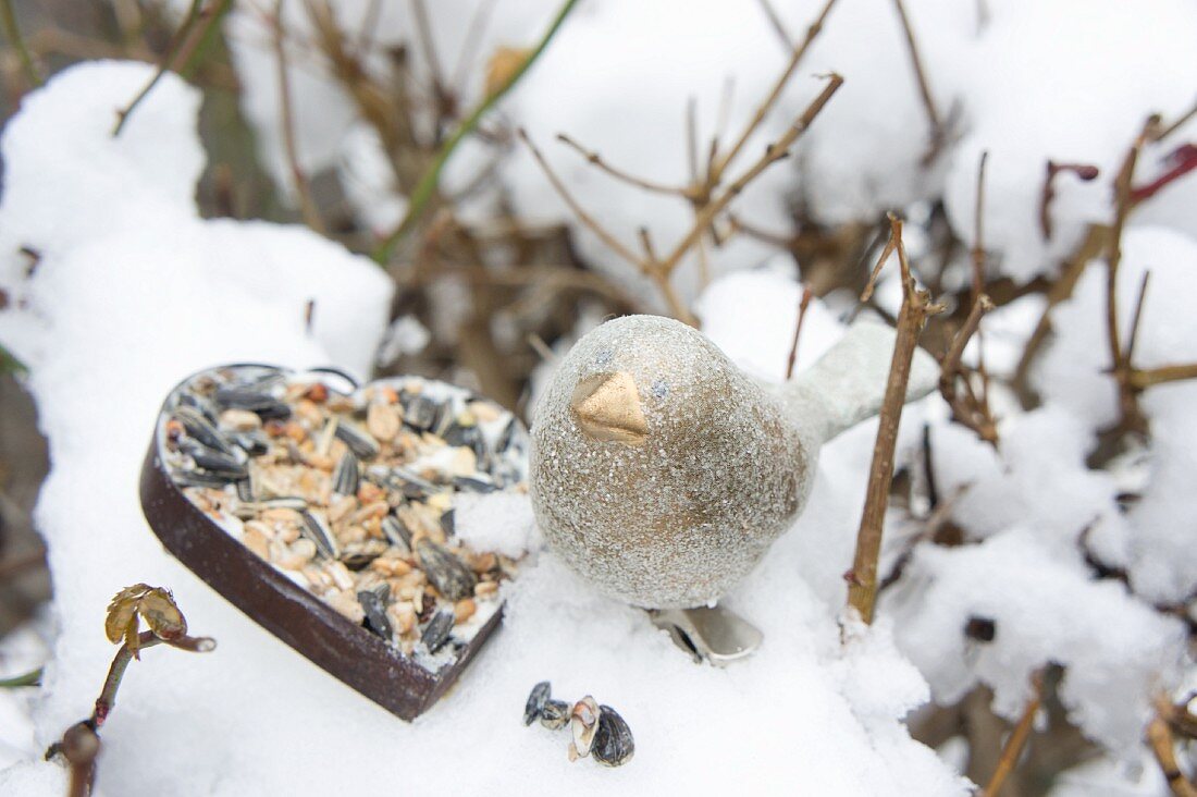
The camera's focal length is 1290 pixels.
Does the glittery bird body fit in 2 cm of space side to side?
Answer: No
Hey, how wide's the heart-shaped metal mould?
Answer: 7.6 cm
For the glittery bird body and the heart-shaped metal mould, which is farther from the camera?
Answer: The heart-shaped metal mould
